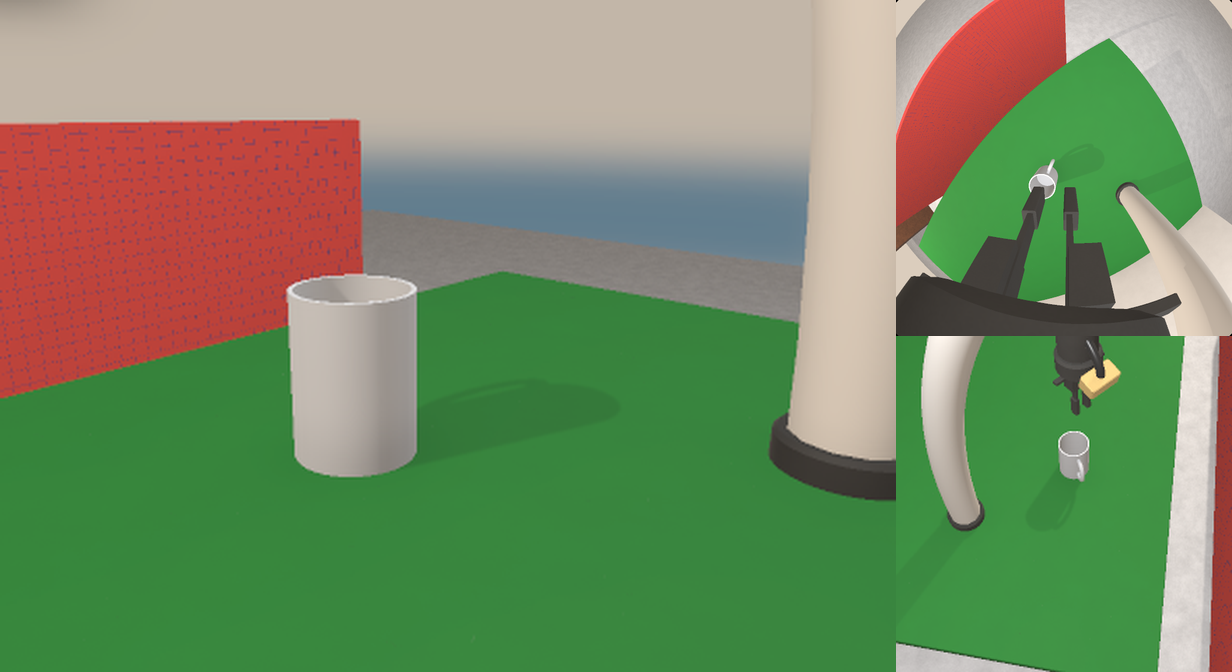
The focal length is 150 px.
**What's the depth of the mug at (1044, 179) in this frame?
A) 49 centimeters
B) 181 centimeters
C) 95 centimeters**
A

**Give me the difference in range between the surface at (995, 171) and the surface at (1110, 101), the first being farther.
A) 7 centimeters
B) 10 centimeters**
A

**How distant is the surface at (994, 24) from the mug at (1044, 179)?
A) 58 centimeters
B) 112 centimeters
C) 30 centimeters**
A

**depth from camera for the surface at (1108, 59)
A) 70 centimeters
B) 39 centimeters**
B

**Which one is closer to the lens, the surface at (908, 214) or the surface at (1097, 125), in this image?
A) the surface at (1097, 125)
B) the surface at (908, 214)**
A

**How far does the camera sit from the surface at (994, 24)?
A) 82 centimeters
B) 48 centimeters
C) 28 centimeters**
C

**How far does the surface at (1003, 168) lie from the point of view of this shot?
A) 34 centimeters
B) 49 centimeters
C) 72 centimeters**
B

